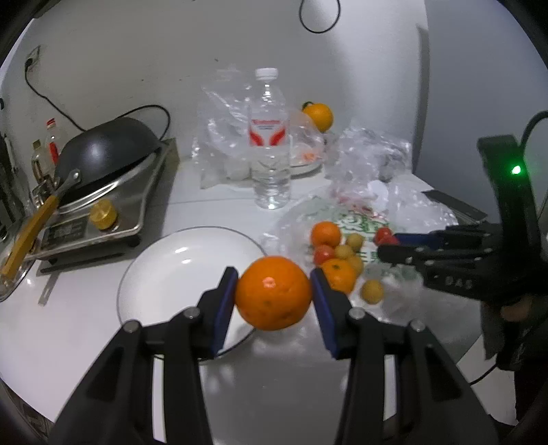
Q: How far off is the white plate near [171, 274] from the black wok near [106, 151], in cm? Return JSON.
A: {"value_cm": 28.8}
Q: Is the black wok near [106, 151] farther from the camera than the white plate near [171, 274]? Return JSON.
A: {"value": true}
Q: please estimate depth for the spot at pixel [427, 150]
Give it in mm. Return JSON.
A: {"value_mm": 531}
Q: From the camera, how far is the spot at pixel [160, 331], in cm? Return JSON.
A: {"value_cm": 6.6}
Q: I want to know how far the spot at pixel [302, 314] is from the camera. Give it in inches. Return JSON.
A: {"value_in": 4.1}
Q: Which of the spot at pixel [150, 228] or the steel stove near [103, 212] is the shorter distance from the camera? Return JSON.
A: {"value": "steel stove near [103, 212]"}
